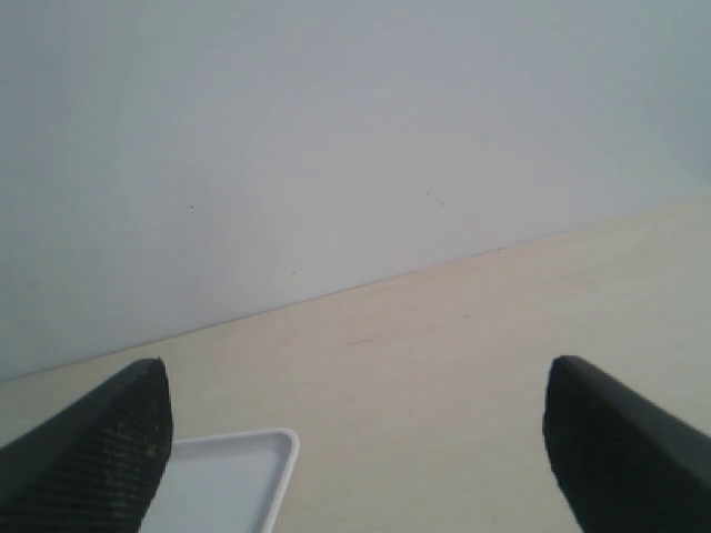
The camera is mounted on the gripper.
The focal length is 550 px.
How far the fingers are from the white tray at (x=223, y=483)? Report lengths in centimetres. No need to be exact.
38
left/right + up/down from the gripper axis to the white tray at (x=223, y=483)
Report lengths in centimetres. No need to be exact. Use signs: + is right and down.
(-10, 27)
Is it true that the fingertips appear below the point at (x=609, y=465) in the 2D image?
no
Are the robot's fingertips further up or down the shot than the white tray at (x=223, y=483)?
up
